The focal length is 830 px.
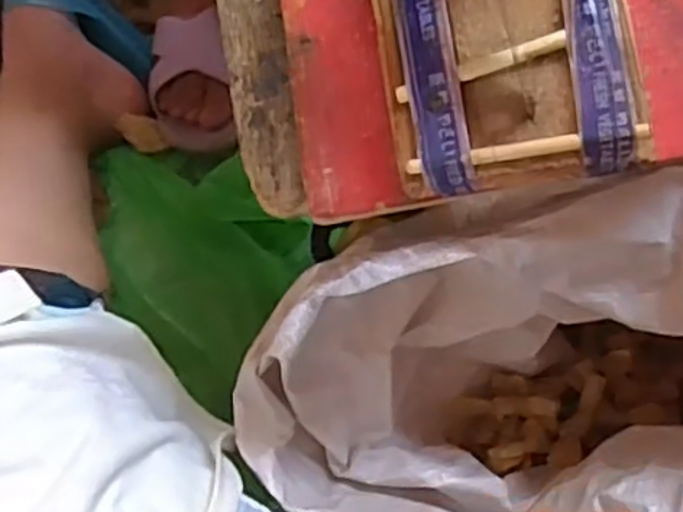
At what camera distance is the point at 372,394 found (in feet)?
1.620

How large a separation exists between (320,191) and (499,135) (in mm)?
74

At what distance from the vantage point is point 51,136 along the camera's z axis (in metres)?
0.632

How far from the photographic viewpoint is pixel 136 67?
27.75 inches

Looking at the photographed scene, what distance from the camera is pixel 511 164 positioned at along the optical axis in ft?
0.904

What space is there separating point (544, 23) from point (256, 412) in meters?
0.282

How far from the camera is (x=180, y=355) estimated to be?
24.34 inches

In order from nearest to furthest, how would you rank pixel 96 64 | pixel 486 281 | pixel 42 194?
pixel 486 281 → pixel 42 194 → pixel 96 64

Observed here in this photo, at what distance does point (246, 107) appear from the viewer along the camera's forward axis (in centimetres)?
33.7

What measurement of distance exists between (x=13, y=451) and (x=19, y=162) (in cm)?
25.9

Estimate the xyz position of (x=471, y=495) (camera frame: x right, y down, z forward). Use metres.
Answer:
(0.080, 0.145, 0.501)

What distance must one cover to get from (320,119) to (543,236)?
127mm

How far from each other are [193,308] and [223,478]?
7.95 inches

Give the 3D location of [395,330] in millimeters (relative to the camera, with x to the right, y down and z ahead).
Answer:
(33, 42, 477)

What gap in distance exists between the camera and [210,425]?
1.697 ft

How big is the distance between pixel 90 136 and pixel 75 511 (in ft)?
1.236

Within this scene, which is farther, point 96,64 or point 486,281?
point 96,64

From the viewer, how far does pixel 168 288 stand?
62.3cm

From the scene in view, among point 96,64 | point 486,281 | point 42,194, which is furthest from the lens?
point 96,64

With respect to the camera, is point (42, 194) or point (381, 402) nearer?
point (381, 402)

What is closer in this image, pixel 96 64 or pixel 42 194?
pixel 42 194

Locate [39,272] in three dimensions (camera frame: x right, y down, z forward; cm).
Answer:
(-17.4, 0.9, 52.5)

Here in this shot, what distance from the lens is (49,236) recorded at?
1.813 ft
